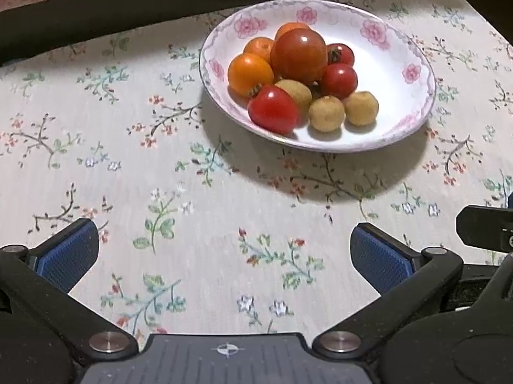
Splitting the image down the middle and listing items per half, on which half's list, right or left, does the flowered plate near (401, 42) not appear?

Left.

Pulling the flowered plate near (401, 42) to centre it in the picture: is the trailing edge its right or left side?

Right.

